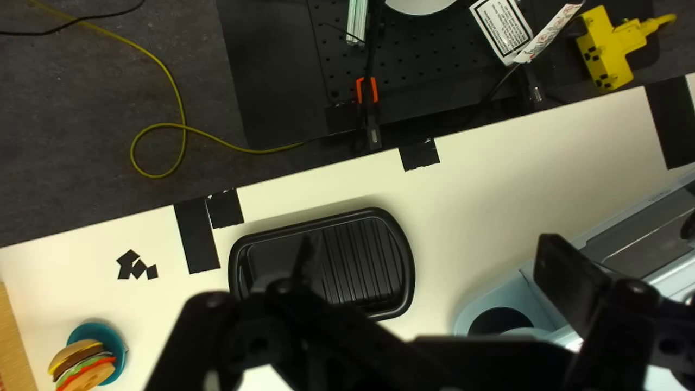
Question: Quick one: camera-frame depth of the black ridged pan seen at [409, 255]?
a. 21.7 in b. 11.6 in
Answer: a

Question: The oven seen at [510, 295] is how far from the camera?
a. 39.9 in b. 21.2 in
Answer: b

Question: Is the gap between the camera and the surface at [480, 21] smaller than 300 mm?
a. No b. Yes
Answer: a

